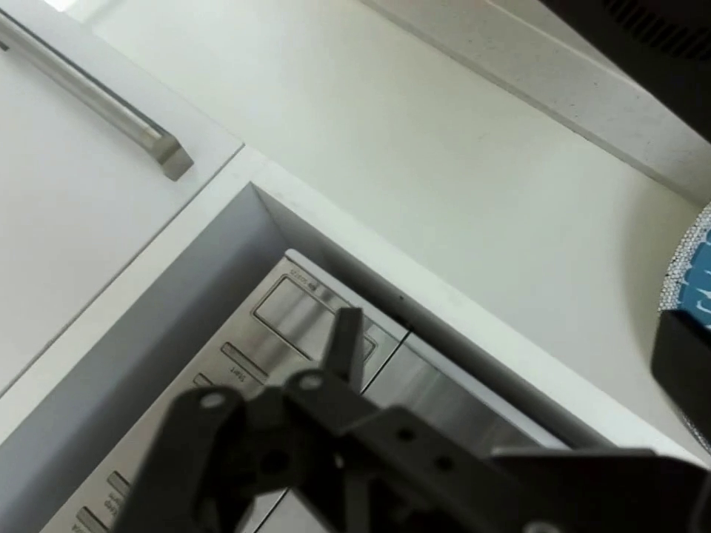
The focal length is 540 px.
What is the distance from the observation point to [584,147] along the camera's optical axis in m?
0.739

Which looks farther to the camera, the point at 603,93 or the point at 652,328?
the point at 603,93

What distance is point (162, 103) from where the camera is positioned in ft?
1.167

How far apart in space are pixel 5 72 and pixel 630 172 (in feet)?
2.282

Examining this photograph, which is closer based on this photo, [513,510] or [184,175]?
[513,510]

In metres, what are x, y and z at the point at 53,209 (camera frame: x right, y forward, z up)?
(-0.177, 0.338, 0.033)

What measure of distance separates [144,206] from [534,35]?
2.190 feet

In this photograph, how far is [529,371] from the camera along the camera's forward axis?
10.87 inches

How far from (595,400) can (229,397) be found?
22.0 centimetres

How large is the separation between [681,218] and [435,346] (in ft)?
1.779

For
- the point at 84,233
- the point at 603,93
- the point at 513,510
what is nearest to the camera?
the point at 513,510

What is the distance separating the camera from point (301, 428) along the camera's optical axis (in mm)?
111

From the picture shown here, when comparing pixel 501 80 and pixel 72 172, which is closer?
pixel 72 172

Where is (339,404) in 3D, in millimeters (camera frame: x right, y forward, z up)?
(-3, 108, -27)

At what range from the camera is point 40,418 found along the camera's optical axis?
12.18 inches

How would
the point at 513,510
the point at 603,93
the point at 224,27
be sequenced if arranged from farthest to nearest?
the point at 224,27 → the point at 603,93 → the point at 513,510

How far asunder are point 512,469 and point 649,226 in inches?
27.96

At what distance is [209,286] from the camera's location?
361mm

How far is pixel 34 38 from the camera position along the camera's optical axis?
0.350 meters

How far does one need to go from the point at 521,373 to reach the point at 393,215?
1.616 feet

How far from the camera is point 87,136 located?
35.4 cm

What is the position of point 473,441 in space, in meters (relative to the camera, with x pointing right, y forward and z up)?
(0.062, 0.279, -0.092)

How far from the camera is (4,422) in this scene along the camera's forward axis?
0.985ft
